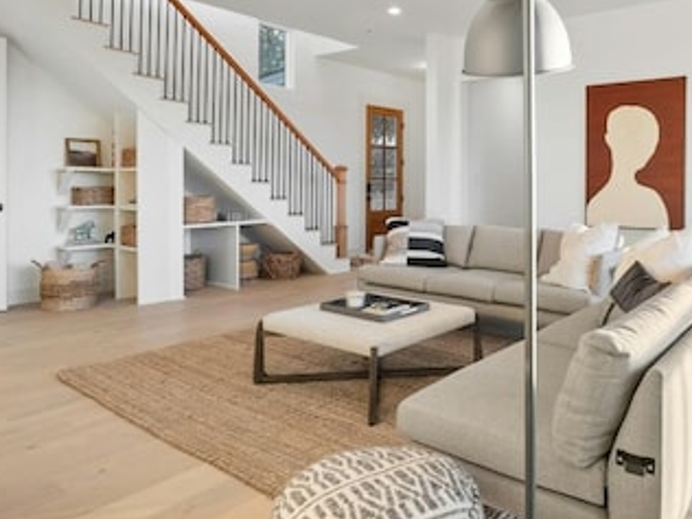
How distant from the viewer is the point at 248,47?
314 inches

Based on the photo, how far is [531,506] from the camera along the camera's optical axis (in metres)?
1.44

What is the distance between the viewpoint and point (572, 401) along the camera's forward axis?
1.61 m

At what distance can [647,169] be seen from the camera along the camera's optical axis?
5127 mm

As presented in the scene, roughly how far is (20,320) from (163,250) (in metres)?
1.18

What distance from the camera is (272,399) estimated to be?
3.30 meters

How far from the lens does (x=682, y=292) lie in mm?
1937

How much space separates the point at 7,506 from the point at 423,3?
4.70 meters

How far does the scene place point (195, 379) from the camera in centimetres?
369

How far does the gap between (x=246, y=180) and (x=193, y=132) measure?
0.78 metres

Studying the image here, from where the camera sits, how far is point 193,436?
2930 millimetres

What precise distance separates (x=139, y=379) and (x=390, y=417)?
1.57 metres

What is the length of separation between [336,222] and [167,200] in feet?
7.26

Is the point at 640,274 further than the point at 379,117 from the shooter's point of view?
No

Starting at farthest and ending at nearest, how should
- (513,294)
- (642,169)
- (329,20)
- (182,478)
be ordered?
(329,20)
(642,169)
(513,294)
(182,478)

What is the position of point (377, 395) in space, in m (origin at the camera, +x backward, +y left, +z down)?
(-2.90, -0.18, 0.62)

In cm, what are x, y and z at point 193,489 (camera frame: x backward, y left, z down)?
(-249, 53, 83)

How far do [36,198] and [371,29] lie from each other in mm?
3655

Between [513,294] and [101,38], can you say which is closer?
[513,294]

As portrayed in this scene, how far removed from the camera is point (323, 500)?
146 cm

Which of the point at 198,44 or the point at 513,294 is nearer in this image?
the point at 513,294

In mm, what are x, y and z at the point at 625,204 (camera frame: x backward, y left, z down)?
(-5288, -2702, -518)

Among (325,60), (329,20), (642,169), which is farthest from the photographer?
(325,60)
